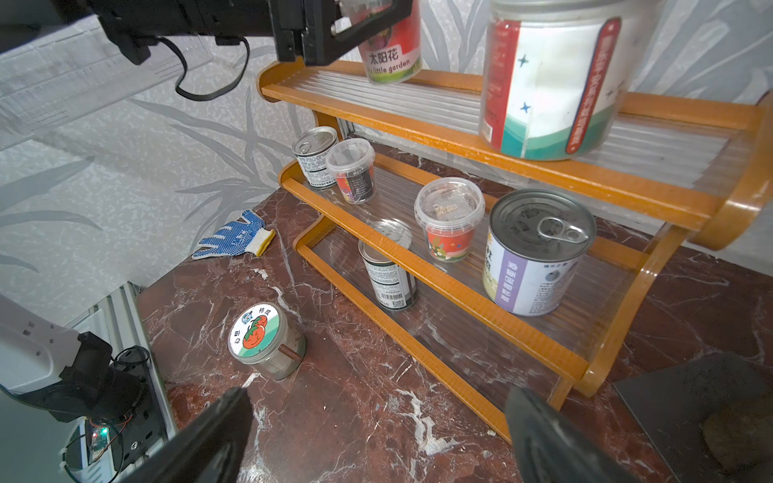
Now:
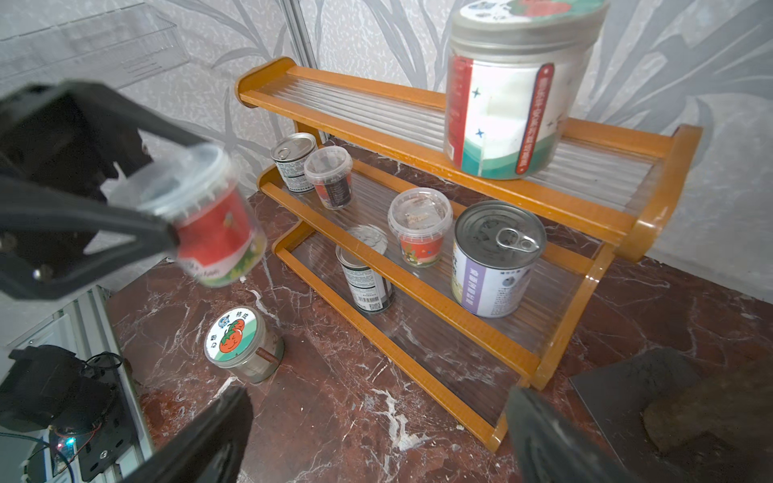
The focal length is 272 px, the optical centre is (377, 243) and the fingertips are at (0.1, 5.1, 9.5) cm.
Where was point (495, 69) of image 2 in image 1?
[547, 30]
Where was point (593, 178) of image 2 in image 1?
[658, 156]
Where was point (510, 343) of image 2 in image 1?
[552, 344]
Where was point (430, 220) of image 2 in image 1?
[460, 211]
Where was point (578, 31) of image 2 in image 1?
out of view
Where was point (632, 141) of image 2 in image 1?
[705, 113]
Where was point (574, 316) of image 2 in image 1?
[628, 313]
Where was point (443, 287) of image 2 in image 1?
[474, 283]
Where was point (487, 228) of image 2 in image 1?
[526, 217]
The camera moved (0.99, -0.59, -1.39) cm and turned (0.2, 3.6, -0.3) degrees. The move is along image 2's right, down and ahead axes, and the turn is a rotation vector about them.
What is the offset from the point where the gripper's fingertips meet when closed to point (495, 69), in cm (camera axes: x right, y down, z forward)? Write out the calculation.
Match in image 1: (547, 30)
Lens distortion: small
Without the rotation = (547, 30) rotated by (-0.2, -3.6, 0.3) degrees = (525, 40)
Shift in x = 525 - 495 = 30 px
Pixels from centre = 525 - 377 = 148 px
Depth = (focal length * move right - pixels from centre * move ahead) / shift = (272 * 0.99 - 148 * (-1.39)) / 30 = (269.28 - (-205.72)) / 30 = 475 / 30 = 15.8 cm
Right of the camera ~ 6.8 cm
Down from the camera ~ -9.4 cm
Offset = (right, down, depth) - fingertips = (6.8, -9.4, 15.8) - (0.1, 5.1, 9.5) = (6.7, -14.5, 6.3) cm
Between the fingers? no
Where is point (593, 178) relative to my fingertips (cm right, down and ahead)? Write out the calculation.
Match in image 1: (658, 156)
Lens distortion: small
Without the rotation = (658, 156) rotated by (-0.2, -3.6, 0.3) degrees = (625, 163)
Shift in x = 625 - 593 = 32 px
Pixels from centre = 625 - 377 = 248 px
Depth = (focal length * move right - pixels from centre * move ahead) / shift = (272 * 0.99 - 248 * (-1.39)) / 32 = (269.28 - (-344.72)) / 32 = 614 / 32 = 19.2 cm
Right of the camera ~ 15.3 cm
Down from the camera ~ -4.3 cm
Offset = (right, down, depth) - fingertips = (15.3, -4.3, 19.2) - (0.1, 5.1, 9.5) = (15.2, -9.4, 9.7) cm
Between the fingers? no
